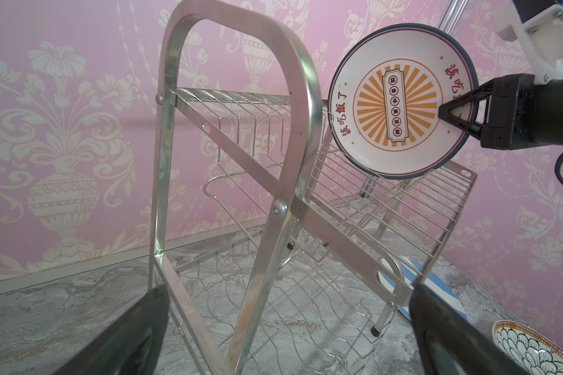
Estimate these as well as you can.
<question>Are my finger tips less than 20in off from the dish rack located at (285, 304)? Yes or no?</question>
<answer>Yes</answer>
